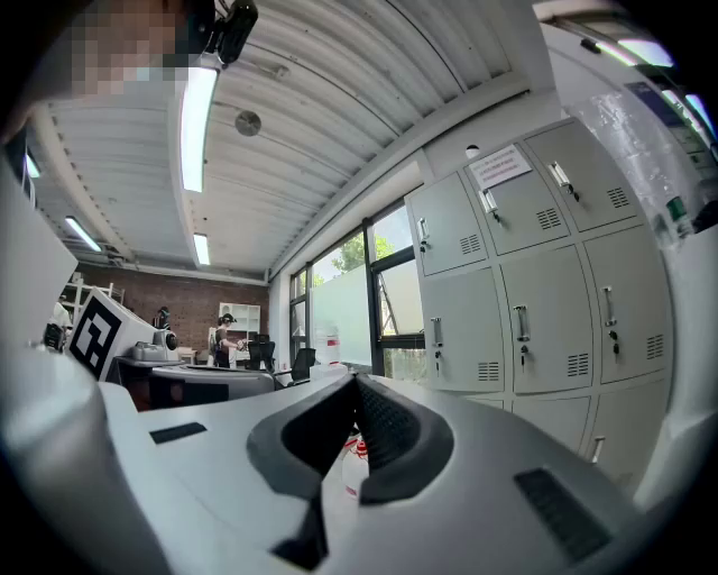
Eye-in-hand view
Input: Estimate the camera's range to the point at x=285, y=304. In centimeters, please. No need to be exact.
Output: The camera is 364 centimeters from the point at x=285, y=304.
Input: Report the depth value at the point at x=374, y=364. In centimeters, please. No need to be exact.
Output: That's 168 centimeters.
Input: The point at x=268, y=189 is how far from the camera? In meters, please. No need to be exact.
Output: 1.79 meters.
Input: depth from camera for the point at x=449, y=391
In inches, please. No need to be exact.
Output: 21 inches from the camera.
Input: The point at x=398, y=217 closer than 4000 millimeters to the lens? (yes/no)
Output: yes
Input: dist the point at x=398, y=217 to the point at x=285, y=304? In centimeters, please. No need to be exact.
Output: Around 302 centimeters, point to point.
